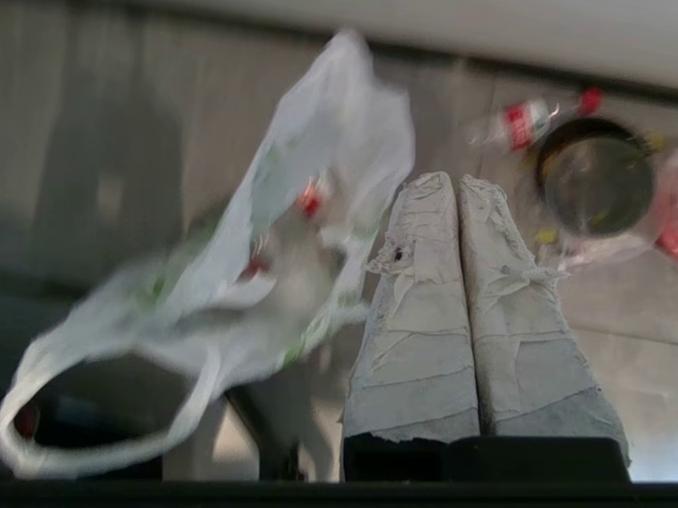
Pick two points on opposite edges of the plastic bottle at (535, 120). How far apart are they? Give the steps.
Real span ≈ 20.5 cm
Opposite edges: (467, 143), (600, 100)
Apparent span = sqrt((600 - 467)^2 + (143 - 100)^2) = 140 px
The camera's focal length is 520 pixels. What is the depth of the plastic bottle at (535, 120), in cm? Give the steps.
Depth = focal length * real span / apparent span = 520 * 20.5 / 140 = 76.1 cm
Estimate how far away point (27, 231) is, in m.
0.750
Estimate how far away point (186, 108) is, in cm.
78.7
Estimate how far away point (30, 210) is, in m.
0.755
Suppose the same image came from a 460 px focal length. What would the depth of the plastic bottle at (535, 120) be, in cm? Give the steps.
Depth = focal length * real span / apparent span = 460 * 20.5 / 140 = 67.4 cm
